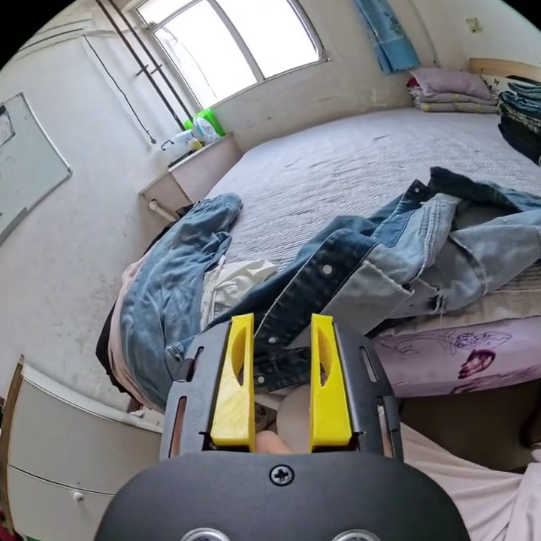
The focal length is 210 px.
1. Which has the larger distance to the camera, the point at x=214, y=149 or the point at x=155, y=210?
point at x=214, y=149
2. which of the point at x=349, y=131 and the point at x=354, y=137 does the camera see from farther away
point at x=349, y=131
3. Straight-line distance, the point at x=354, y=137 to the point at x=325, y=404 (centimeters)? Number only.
130.8
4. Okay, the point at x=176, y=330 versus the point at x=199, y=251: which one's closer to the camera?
point at x=176, y=330
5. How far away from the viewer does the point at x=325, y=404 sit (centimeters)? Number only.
6.3
